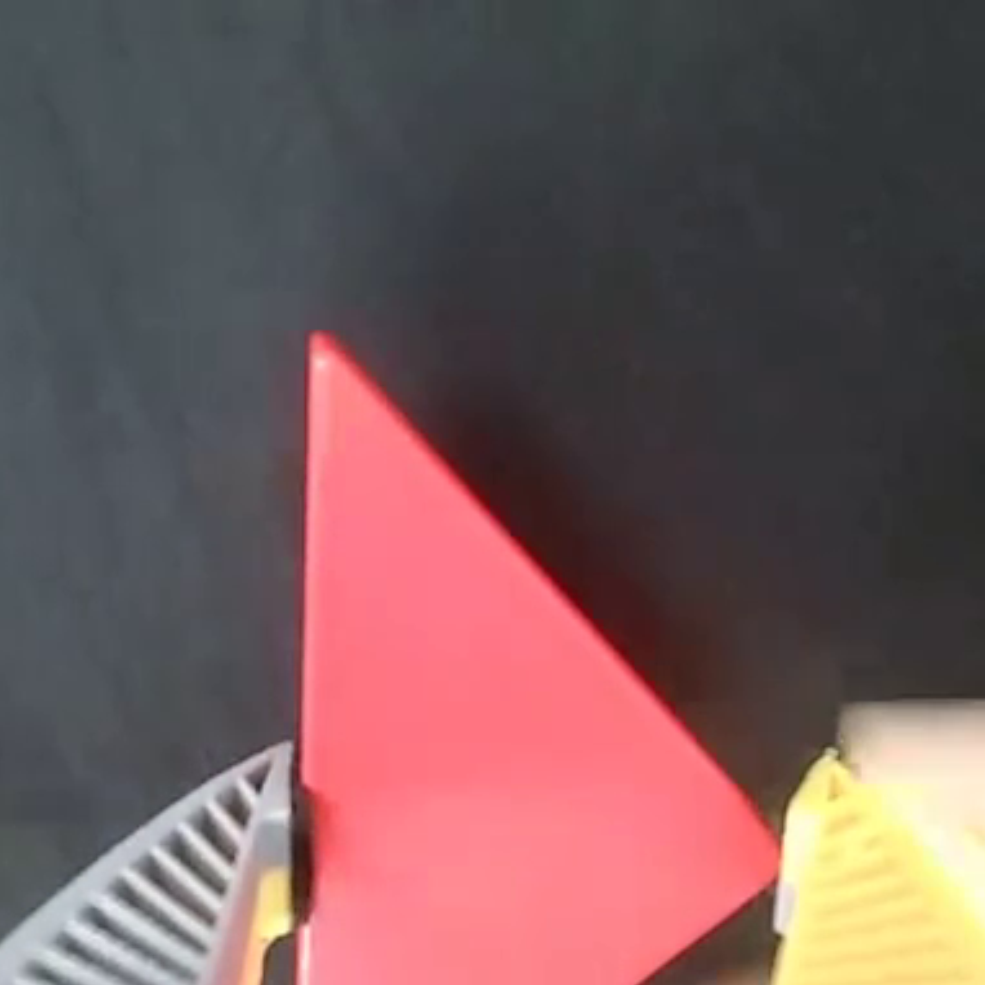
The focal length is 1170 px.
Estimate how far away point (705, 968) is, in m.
0.15
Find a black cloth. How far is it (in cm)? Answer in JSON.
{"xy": [821, 321], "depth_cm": 12.9}
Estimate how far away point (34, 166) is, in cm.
12.3
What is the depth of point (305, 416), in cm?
13.4
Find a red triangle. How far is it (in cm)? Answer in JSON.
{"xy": [527, 836], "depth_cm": 12.5}
